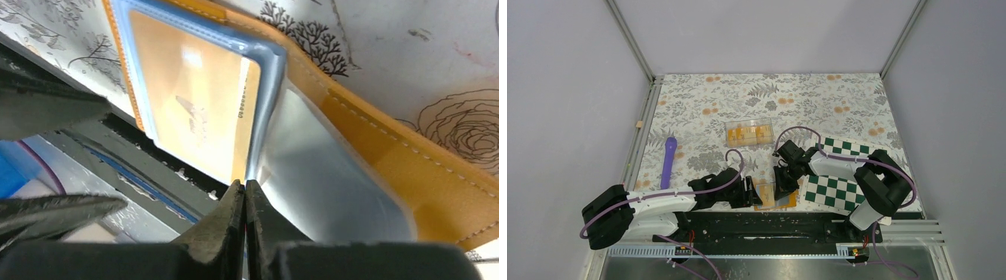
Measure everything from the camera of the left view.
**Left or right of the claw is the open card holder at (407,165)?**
Right

